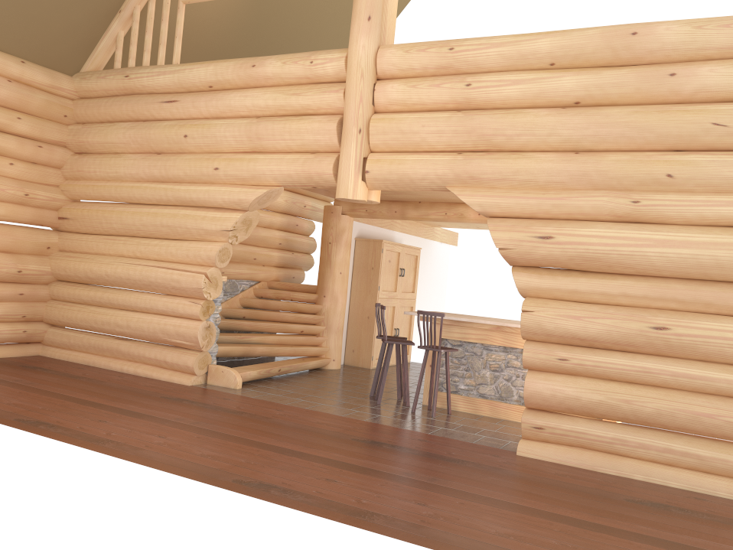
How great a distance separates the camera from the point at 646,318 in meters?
6.59

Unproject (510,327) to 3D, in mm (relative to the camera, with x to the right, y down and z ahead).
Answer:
(1875, 676, 8840)

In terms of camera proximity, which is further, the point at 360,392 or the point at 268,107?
the point at 360,392

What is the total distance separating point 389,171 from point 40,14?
18.8ft

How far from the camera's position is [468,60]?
7.62 meters

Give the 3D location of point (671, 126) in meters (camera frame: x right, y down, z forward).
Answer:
(2.94, -1.43, 6.56)

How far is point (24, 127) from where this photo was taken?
9889 mm

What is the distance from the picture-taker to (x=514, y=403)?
8888mm

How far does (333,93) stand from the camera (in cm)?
841

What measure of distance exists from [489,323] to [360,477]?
374cm

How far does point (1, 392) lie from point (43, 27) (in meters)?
5.37

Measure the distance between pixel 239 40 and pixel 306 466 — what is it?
29.5 ft

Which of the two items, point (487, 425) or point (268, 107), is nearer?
point (487, 425)

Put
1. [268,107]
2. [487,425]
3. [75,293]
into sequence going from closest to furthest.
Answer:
[487,425]
[268,107]
[75,293]

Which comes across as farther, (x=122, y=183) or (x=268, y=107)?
(x=122, y=183)

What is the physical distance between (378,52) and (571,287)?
3606 mm

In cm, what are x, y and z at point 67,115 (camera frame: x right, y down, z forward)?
(-466, -249, 1053)

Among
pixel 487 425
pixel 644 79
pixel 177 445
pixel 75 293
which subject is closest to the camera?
pixel 177 445

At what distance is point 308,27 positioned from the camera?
524 inches

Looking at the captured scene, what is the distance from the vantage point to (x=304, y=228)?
44.2ft

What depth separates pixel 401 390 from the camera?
9907 mm

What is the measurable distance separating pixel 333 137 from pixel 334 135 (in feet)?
0.07

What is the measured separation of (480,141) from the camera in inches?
295
